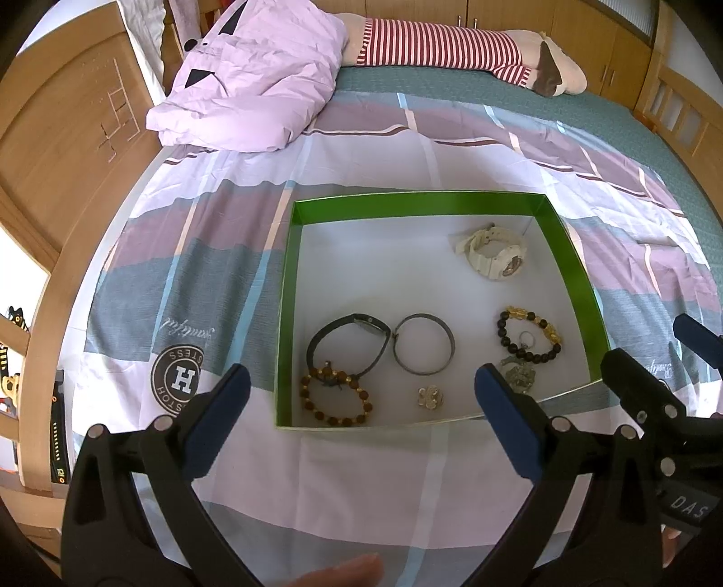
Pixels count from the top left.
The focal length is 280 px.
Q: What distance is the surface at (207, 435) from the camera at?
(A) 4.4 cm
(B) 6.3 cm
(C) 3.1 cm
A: (B) 6.3 cm
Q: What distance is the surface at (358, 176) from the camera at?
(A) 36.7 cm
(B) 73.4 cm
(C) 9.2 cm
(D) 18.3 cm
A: (A) 36.7 cm
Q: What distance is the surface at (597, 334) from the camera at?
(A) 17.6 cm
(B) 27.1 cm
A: (A) 17.6 cm
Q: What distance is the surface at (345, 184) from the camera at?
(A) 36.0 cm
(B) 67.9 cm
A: (A) 36.0 cm
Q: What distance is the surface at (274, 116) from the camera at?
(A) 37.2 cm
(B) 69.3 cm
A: (A) 37.2 cm
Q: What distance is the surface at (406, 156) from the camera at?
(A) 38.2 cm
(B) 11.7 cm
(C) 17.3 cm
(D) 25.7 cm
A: (A) 38.2 cm
